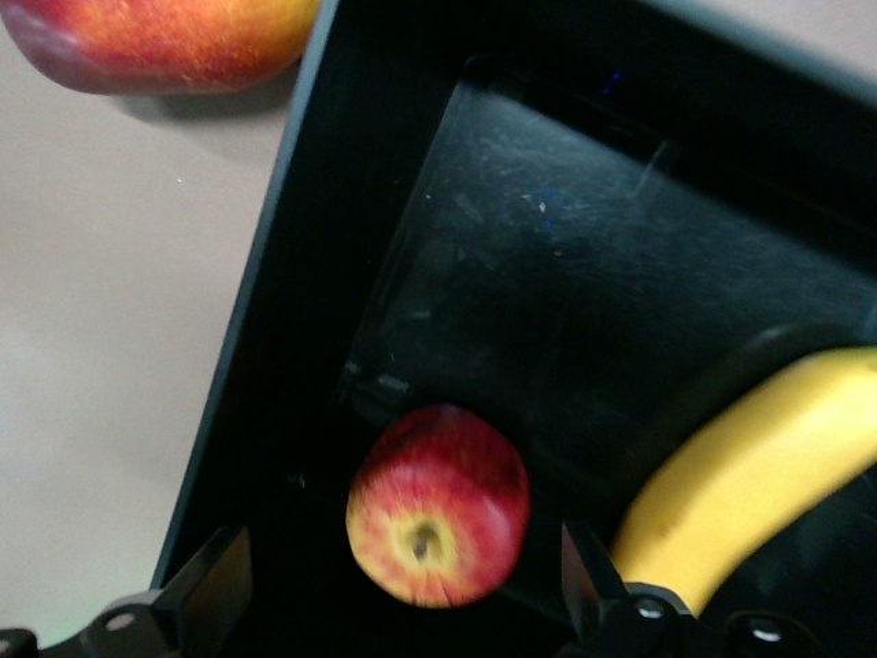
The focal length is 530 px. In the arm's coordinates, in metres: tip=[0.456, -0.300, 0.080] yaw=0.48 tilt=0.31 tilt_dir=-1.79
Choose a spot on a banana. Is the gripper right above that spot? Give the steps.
Banana: pixel (799, 437)
Spot straight below the gripper: (427, 488)
Gap right in the image ~ 0.129 m
Gap up in the image ~ 0.014 m
Image right, in the arm's axes = (cos(yaw), sin(yaw)) = (cos(0.48), sin(0.48)) = (0.887, 0.462)
Image up, in the arm's axes = (-sin(yaw), cos(yaw)) = (-0.462, 0.887)
Move = gap right * image right + gap up * image up = 0.129 * (0.887, 0.462) + 0.014 * (-0.462, 0.887) = (0.108, 0.072) m
Target = tip + move = (0.456, -0.300) + (0.108, 0.072) = (0.564, -0.228) m
Length of the move = sqrt(0.108**2 + 0.072**2) = 0.130 m
Lined up (within 0.02 m)? 0.130 >= 0.02, so no
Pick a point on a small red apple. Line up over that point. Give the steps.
Small red apple: pixel (440, 490)
Spot straight below the gripper: (427, 488)
Gap right in the image ~ 0.004 m
Gap up in the image ~ -0.001 m
Image right, in the arm's axes = (cos(yaw), sin(yaw)) = (cos(0.48), sin(0.48)) = (0.887, 0.462)
Image up, in the arm's axes = (-sin(yaw), cos(yaw)) = (-0.462, 0.887)
Move = gap right * image right + gap up * image up = 0.004 * (0.887, 0.462) + (-0.001) * (-0.462, 0.887) = (0.004, 0.001) m
Target = tip + move = (0.456, -0.300) + (0.004, 0.001) = (0.460, -0.299) m
Length of the move = sqrt(0.004**2 + 0.001**2) = 0.004 m
Lined up already (within 0.02 m)? 0.004 < 0.02, so yes
